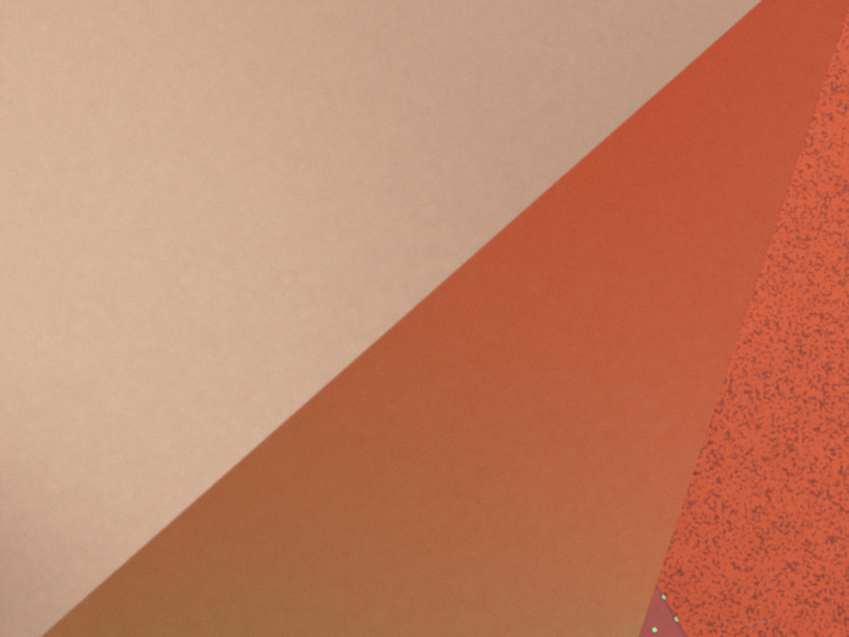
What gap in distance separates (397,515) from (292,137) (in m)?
0.104

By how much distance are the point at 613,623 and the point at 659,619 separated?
0.152 metres

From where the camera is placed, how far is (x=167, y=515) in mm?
313

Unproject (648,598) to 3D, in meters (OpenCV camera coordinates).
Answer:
(0.091, 0.114, 0.789)

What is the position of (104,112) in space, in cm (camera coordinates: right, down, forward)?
(-5.7, -3.6, 34.3)

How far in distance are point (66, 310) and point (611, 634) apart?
0.491 m

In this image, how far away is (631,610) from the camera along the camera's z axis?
0.774 m

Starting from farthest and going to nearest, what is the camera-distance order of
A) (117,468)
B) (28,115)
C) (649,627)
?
1. (649,627)
2. (28,115)
3. (117,468)

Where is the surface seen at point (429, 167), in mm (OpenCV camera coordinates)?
(1, -26, 338)

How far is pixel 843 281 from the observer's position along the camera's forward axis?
1.813m

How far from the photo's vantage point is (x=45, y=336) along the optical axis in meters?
0.326

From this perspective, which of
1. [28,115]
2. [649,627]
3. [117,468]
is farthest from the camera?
[649,627]

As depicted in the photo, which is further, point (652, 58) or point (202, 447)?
point (652, 58)

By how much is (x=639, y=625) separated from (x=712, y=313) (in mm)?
348

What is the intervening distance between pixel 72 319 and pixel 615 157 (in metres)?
0.102

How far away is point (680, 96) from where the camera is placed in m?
0.356

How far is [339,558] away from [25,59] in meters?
0.123

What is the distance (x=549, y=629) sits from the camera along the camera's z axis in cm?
66.1

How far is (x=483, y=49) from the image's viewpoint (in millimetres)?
348

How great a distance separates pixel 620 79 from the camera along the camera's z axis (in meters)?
0.345

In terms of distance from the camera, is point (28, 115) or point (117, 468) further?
point (28, 115)

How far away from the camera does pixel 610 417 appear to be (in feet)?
1.640
